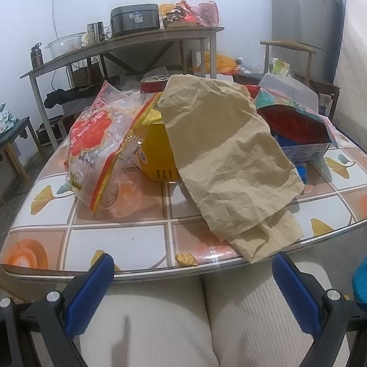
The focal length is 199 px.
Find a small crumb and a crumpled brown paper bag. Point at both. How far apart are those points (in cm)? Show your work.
Small crumb: at (185, 260), depth ≈ 15.7 cm
Crumpled brown paper bag: at (226, 162), depth ≈ 17.2 cm
Offset across the image ≈ 8.9 cm
Depth offset = 17.2 − 15.7 = 1.5 cm
Total distance = √(offset across the image² + depth offset²) = √(8.9² + 1.5²) = 9.0 cm
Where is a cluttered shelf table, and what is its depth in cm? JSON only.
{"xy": [129, 43], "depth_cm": 75.1}
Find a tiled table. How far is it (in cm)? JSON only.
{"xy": [116, 233], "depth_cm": 17.1}
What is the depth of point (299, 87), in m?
0.325
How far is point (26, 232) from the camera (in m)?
0.159
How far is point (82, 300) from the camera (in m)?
0.066
